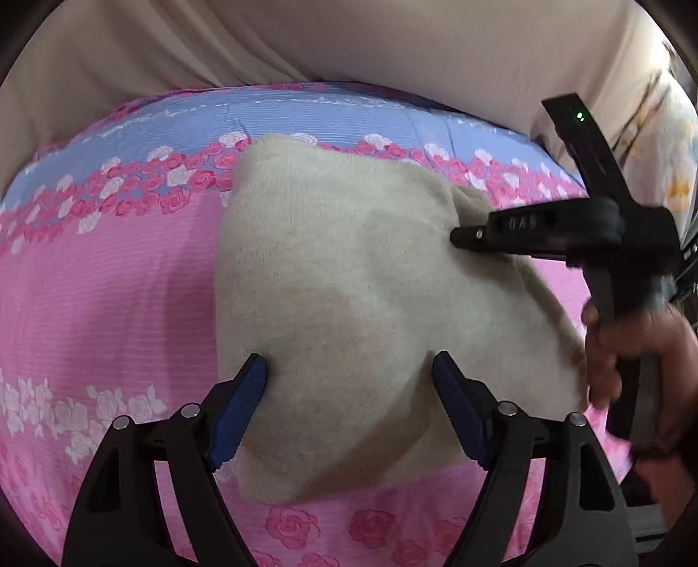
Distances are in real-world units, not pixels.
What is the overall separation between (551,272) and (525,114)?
0.36 m

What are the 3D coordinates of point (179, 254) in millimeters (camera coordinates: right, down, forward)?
(-149, -28, 204)

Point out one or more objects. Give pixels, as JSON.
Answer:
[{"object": "pale flowered pillow", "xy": [671, 153]}, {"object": "beige drape", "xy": [349, 44]}, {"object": "pink rose-print bedsheet", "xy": [109, 284]}, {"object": "beige fleecy cloth", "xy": [349, 270]}]

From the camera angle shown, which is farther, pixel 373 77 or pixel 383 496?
pixel 373 77

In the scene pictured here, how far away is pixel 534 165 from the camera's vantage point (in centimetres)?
40.3

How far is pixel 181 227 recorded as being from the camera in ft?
0.71

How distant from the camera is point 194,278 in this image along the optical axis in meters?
0.20

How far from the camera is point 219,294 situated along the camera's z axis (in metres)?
0.14

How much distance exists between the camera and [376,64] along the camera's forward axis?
0.33 m

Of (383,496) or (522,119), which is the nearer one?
(383,496)

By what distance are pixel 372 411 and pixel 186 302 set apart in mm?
164

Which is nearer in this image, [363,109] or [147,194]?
[147,194]

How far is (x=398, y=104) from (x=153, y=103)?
471mm

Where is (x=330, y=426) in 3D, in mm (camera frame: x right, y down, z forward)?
(-7, 68, 117)

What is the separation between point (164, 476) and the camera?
12.2 centimetres

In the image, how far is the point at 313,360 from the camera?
0.407ft

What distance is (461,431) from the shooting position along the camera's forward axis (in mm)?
83

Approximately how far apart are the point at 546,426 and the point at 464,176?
35.5 centimetres
